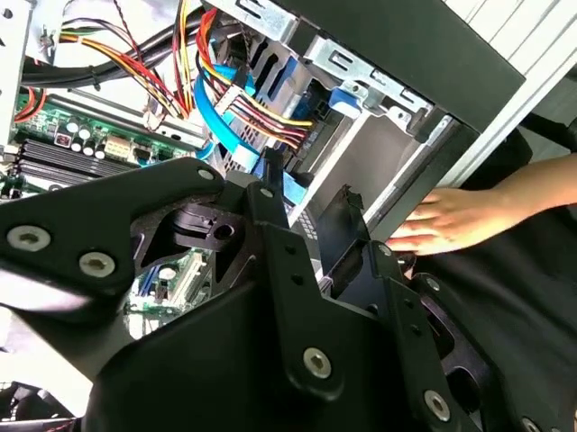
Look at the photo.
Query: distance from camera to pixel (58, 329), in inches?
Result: 2.5 inches
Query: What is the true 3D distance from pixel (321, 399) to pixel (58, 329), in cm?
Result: 4.8 centimeters
